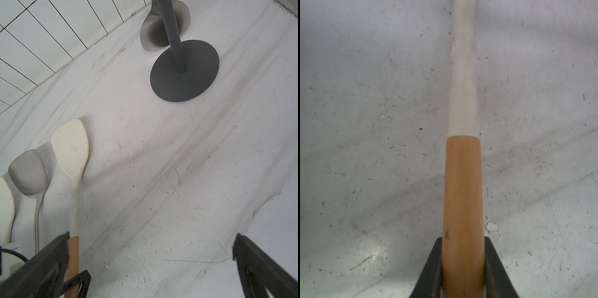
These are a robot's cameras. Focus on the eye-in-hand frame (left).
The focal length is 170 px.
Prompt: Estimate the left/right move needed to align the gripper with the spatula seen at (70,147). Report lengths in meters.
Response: That's 0.189 meters to the left.

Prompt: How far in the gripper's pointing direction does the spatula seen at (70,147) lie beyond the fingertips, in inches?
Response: Approximately 10.9 inches.

